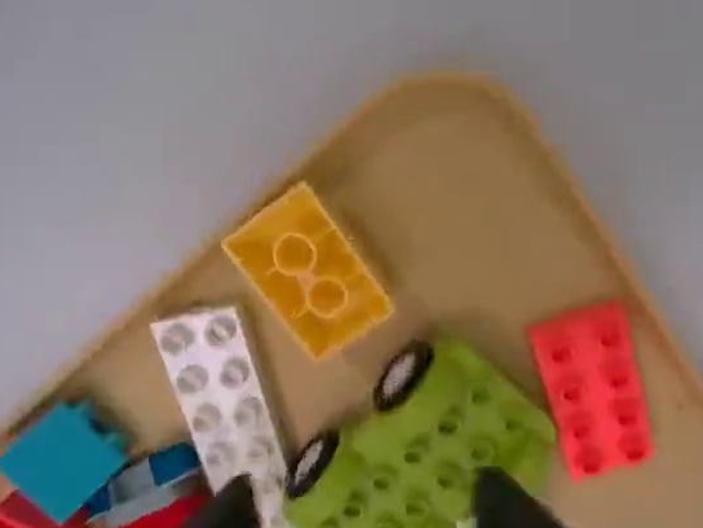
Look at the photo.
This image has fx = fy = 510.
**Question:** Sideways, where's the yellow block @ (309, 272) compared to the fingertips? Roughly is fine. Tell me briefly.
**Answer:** Around 2 centimeters left.

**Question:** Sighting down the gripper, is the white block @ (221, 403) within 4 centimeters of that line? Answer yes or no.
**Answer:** No

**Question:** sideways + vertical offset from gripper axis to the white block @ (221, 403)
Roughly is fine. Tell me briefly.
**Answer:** Shift 6 centimeters left and 4 centimeters down.

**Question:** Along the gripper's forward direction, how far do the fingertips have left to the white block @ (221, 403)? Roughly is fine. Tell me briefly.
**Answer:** Close to 9 centimeters.

